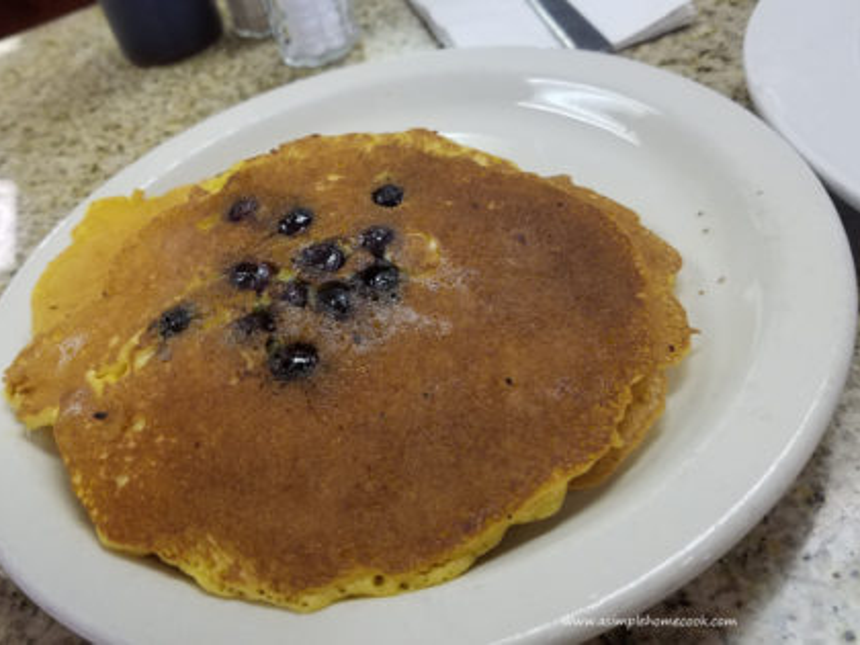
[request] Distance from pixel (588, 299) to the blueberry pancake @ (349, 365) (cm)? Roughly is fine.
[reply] 8 centimetres
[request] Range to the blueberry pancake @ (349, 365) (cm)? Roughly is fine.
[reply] 36 centimetres
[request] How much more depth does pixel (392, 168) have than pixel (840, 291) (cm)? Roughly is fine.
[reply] 8 centimetres
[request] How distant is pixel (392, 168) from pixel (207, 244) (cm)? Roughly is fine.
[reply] 7 centimetres
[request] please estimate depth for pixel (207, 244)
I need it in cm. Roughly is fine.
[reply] 41 centimetres
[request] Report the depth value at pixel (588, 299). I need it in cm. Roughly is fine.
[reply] 37 centimetres
